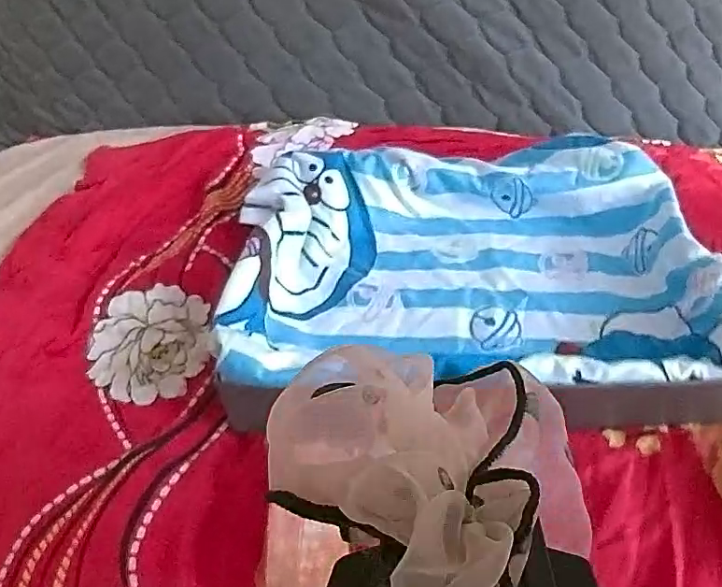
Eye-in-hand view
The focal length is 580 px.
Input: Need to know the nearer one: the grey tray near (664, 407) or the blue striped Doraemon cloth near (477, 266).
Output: the grey tray
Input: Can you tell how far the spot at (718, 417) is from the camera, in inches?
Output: 11.0 inches
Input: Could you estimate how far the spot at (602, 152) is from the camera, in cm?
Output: 41.9 centimeters
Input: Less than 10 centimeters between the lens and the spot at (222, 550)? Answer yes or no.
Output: no
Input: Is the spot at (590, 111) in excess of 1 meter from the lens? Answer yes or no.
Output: no
